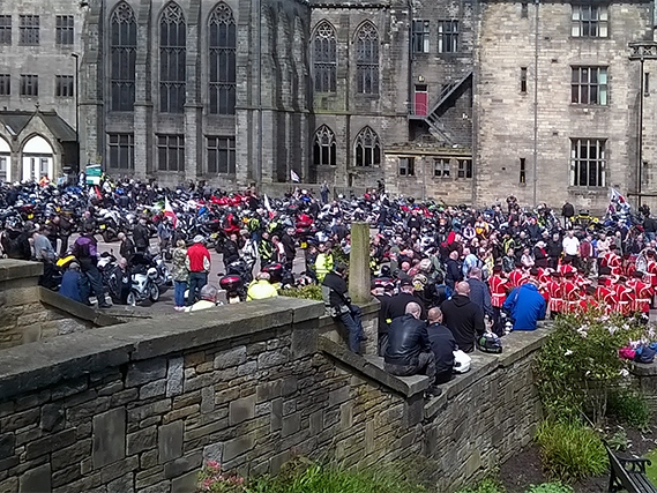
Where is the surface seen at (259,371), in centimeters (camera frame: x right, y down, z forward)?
(-66, 118, 1003)

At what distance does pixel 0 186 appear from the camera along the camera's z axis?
49684mm

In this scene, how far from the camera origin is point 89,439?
8038 mm

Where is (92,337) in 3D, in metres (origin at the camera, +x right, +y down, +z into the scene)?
(-1.88, 0.73, 8.48)

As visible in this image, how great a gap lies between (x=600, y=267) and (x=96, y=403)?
851 inches

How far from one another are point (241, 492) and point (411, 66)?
5479 cm

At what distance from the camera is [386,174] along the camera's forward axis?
51146mm

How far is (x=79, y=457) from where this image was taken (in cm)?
795

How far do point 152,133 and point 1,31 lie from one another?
1486 cm

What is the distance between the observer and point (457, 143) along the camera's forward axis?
2290 inches

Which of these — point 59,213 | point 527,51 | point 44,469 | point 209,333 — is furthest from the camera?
point 527,51

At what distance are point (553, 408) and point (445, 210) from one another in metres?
25.1

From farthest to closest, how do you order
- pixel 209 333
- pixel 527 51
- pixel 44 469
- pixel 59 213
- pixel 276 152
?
pixel 276 152 > pixel 527 51 > pixel 59 213 > pixel 209 333 > pixel 44 469

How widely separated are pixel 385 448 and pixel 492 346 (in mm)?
3761

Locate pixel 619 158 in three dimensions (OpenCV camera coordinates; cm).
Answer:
(1258, -380, 4583)

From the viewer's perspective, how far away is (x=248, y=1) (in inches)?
2356

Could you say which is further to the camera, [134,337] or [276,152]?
[276,152]

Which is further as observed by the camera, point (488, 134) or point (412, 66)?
point (412, 66)

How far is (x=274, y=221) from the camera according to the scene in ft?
115

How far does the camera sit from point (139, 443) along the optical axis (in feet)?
28.0

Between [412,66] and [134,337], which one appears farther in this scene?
[412,66]

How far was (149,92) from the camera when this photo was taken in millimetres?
62103

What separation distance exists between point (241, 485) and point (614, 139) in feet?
129
